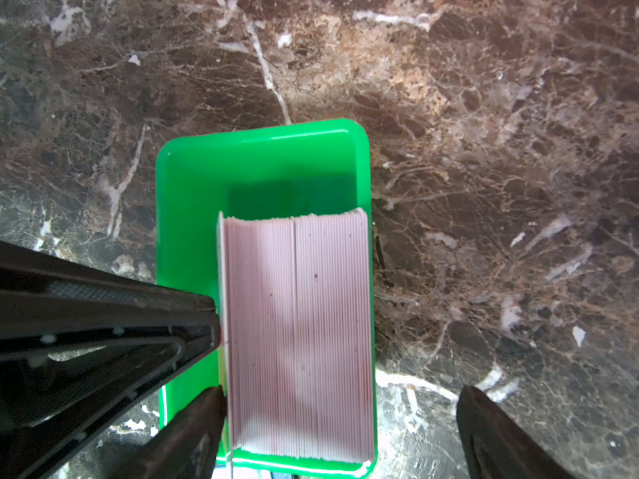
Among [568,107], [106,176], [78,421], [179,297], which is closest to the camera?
[78,421]

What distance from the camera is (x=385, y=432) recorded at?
137mm

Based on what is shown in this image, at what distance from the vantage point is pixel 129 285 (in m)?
0.090

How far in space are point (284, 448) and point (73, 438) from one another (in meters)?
0.065

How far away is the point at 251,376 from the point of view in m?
0.106

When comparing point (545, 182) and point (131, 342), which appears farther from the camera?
point (545, 182)

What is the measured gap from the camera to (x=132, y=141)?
182 millimetres

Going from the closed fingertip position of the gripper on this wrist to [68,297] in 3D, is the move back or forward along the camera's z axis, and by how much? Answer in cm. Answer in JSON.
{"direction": "back", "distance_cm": 1.7}

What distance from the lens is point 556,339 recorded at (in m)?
0.121

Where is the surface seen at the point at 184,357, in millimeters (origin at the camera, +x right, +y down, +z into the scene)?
(-48, 40, 100)

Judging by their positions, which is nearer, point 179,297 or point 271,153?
point 179,297

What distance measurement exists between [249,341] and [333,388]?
0.119 feet

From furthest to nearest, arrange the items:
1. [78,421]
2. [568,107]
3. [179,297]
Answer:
1. [568,107]
2. [179,297]
3. [78,421]

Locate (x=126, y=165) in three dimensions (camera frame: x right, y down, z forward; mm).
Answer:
(-123, -44, 183)

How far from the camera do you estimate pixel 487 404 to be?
7.6cm

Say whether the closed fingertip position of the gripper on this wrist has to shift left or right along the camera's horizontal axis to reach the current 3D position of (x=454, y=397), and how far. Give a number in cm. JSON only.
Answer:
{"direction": "right", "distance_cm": 6.1}

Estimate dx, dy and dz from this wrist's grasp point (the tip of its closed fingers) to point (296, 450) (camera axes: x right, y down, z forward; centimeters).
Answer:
(-1.6, 2.2, 0.8)

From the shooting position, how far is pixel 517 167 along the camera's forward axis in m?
0.128

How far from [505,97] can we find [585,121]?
0.126ft

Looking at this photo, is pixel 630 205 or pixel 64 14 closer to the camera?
pixel 630 205

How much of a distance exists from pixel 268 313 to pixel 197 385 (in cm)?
5.7

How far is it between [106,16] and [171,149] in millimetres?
140

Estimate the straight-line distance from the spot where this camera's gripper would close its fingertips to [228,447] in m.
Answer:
0.052

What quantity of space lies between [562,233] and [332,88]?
0.137 metres

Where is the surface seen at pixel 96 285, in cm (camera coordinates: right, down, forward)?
(-6.5, 1.3, 8.3)

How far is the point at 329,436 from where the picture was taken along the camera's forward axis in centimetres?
9.9

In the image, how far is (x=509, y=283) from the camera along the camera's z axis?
126 mm
